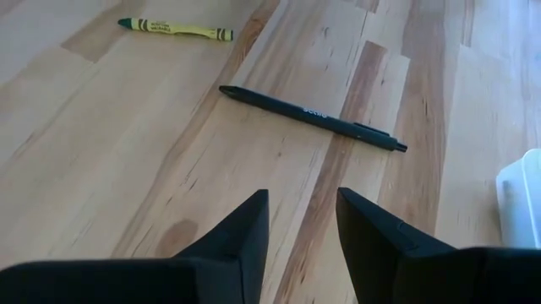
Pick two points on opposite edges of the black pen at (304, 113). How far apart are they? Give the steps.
True span ~ 14.6 cm
Edges: (220, 86), (406, 147)
Span in the image = sqrt((406 - 220)**2 + (147 - 86)**2) = 196 px
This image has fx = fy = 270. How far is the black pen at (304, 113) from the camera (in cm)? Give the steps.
Depth = focal length * true span / span in the image = 270 * 14.6 / 196 = 20.1 cm
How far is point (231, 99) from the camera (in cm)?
20.5
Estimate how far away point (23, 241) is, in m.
0.150
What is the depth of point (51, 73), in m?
0.193
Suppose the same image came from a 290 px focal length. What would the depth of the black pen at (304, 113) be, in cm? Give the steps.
Depth = focal length * true span / span in the image = 290 * 14.6 / 196 = 21.6 cm
